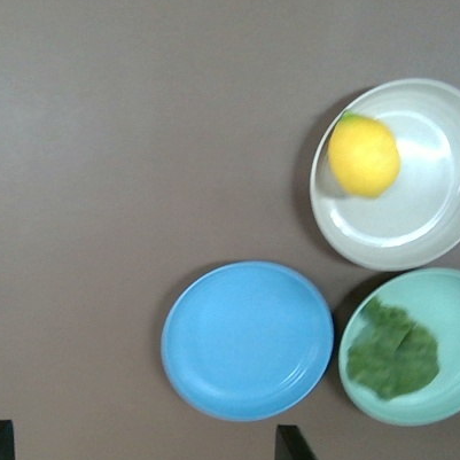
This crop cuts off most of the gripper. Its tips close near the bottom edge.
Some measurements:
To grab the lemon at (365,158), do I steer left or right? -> Right
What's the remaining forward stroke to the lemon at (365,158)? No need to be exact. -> Approx. 0.27 m
